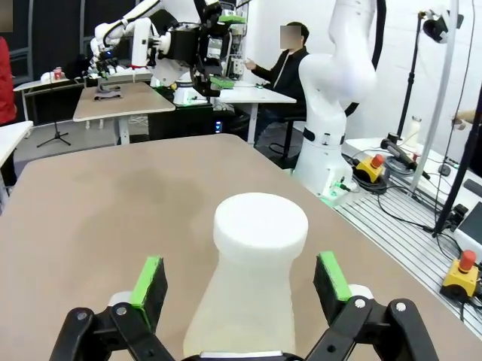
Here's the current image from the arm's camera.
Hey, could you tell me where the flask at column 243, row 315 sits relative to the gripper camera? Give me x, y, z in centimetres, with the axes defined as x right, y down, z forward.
0.2, 7.6, 14.7

